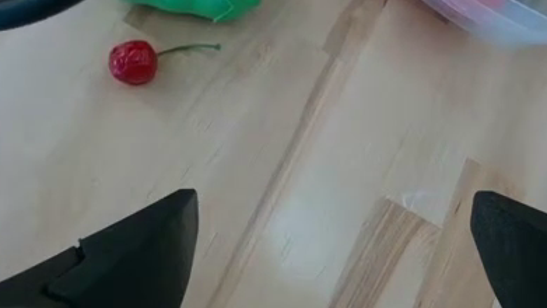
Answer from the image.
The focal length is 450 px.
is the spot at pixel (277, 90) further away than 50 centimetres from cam no
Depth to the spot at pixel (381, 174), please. approx. 25.8 centimetres
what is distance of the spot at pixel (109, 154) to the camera approx. 23.9 centimetres
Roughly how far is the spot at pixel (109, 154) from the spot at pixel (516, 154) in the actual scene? approx. 23.9 centimetres
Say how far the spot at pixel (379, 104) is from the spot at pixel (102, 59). approx. 15.9 centimetres
